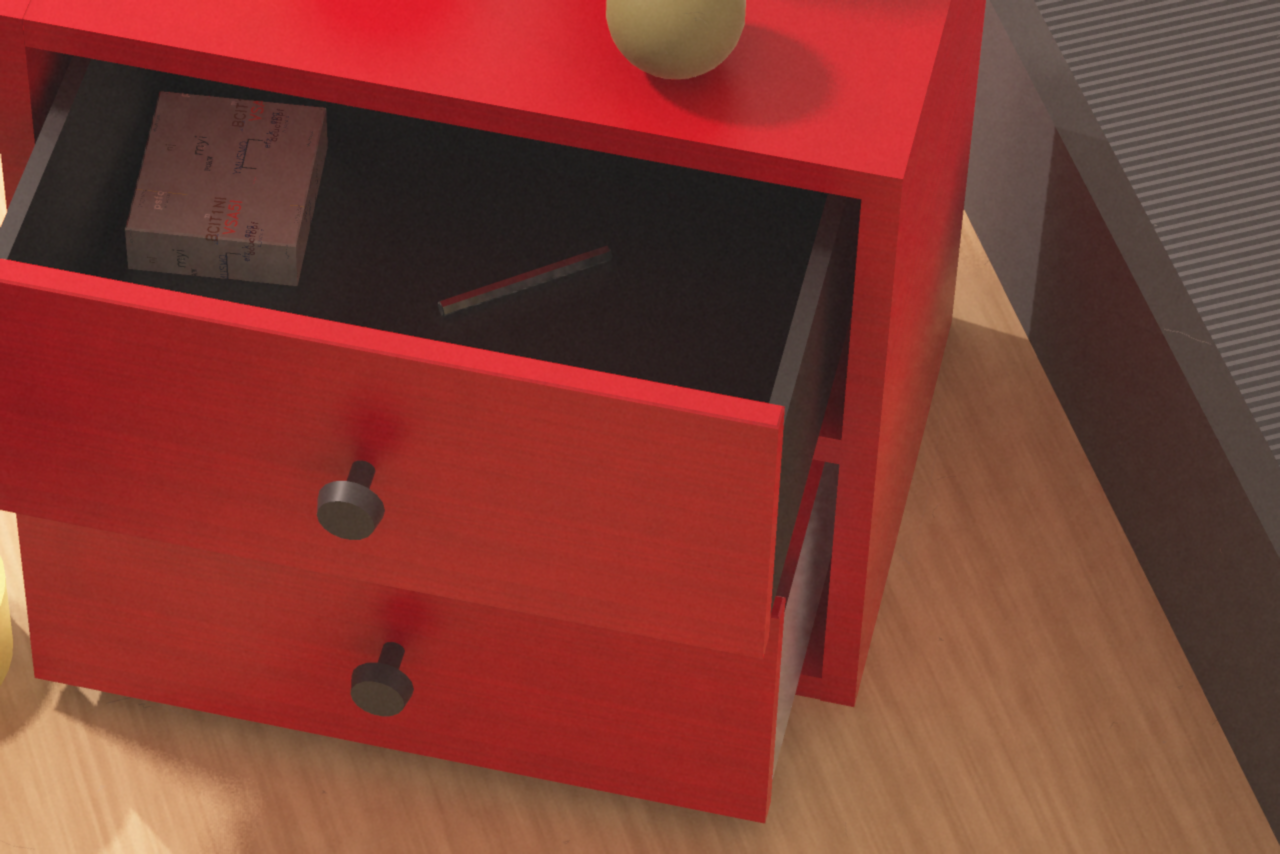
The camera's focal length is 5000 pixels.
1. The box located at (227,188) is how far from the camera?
7.2 feet
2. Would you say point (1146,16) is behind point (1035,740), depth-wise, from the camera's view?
yes
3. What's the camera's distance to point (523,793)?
7.3 feet
